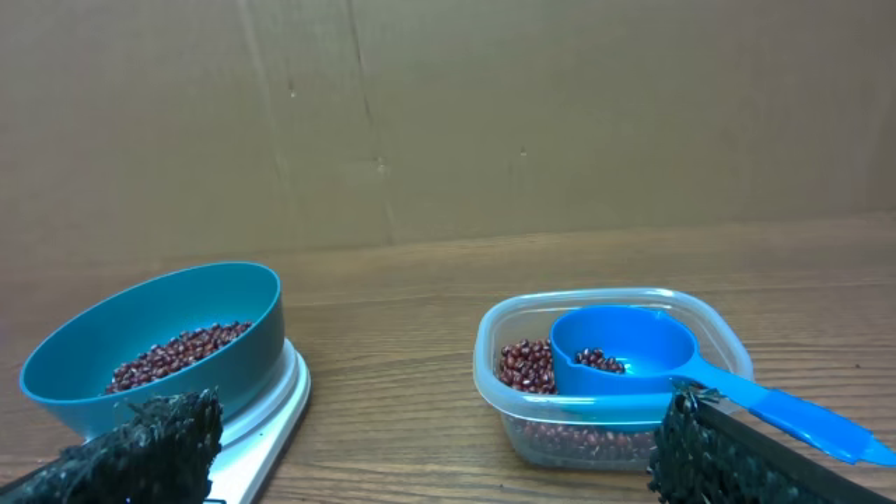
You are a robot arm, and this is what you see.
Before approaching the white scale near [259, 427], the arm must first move 133 millimetres left and 179 millimetres down.
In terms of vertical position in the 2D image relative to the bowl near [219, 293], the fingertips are further down.
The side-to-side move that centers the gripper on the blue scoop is 134 millimetres right.
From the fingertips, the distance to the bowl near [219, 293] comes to 365 millimetres.
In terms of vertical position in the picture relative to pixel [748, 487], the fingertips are further up.
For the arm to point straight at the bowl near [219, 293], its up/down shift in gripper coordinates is 130 millimetres down.
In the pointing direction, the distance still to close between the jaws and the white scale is 169 millimetres.
